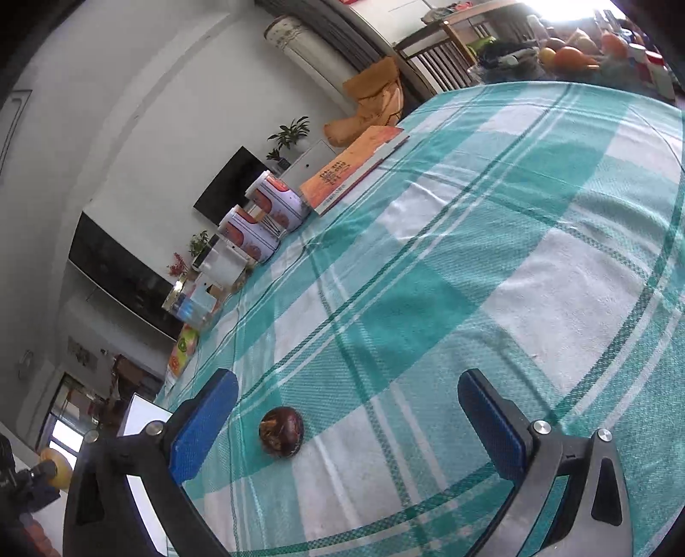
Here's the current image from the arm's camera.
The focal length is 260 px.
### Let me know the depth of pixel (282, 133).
2.273 m.

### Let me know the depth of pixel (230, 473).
0.202 m.

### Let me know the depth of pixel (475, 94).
0.310 m.

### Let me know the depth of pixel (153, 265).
2.615 m.

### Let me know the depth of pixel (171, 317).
2.923 m.

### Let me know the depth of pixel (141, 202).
2.236 m.

